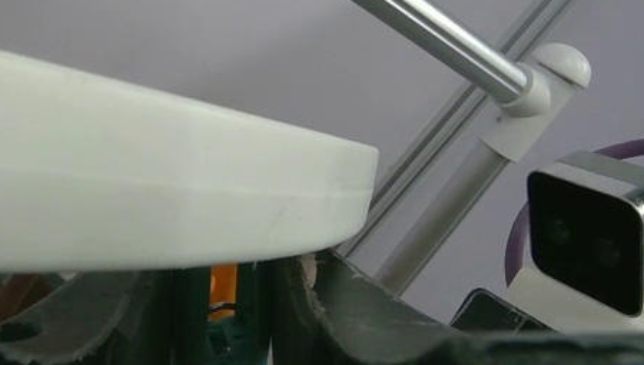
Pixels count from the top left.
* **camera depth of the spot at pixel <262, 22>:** 61.1 centimetres
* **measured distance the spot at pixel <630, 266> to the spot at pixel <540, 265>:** 3.7 centimetres
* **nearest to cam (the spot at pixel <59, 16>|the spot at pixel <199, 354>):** The spot at pixel <199, 354>
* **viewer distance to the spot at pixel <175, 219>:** 7.9 centimetres
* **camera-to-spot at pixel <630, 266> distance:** 21.2 centimetres
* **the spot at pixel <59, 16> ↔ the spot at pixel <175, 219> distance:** 48.6 centimetres
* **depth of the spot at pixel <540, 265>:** 24.6 centimetres
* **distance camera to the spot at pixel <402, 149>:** 84.0 centimetres
